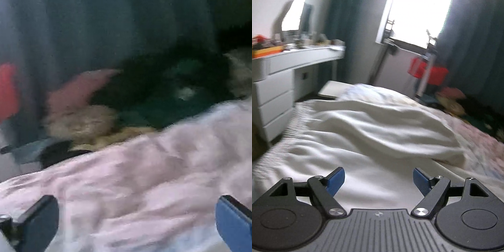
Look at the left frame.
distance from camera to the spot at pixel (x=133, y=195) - 534mm
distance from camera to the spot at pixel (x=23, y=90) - 1536mm
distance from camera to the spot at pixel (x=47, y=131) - 1460mm
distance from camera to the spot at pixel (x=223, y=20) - 1587mm
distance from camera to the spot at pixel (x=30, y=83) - 1548mm
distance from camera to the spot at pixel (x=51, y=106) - 1463mm
